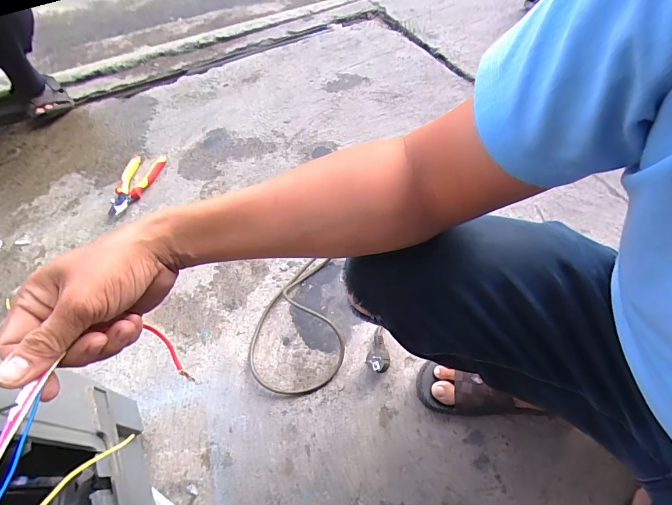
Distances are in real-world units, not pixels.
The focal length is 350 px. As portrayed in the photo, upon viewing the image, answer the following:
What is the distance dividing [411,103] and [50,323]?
1028 millimetres

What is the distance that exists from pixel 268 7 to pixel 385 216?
2419mm

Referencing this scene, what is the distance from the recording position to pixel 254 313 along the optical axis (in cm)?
67.4

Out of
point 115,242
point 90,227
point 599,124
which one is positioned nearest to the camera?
point 599,124

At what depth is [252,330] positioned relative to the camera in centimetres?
65.7

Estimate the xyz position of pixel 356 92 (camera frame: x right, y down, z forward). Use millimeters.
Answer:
(62, -495, 1083)

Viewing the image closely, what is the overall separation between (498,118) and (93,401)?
0.527 meters

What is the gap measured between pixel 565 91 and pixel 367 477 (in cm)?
54.4

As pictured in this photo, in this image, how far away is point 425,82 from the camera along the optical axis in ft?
3.714

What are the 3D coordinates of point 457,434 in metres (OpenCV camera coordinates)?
(0.189, 0.284, 0.546)

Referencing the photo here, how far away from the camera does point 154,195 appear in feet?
2.876

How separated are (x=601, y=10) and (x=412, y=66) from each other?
45.42 inches

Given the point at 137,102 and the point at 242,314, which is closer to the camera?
the point at 242,314

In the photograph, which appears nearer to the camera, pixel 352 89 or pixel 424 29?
pixel 352 89

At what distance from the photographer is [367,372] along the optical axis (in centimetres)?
60.2

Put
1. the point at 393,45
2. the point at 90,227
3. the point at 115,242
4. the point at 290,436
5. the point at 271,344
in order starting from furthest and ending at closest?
the point at 393,45
the point at 90,227
the point at 271,344
the point at 290,436
the point at 115,242

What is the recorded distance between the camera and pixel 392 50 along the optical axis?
1.308 metres

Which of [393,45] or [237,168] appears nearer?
[237,168]

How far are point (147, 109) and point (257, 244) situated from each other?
3.444 feet

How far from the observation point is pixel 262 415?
0.572 m

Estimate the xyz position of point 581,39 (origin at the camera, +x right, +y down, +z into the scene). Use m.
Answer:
(0.122, -0.105, 0.173)

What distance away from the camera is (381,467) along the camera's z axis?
1.731 feet

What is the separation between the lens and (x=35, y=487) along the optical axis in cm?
41.9
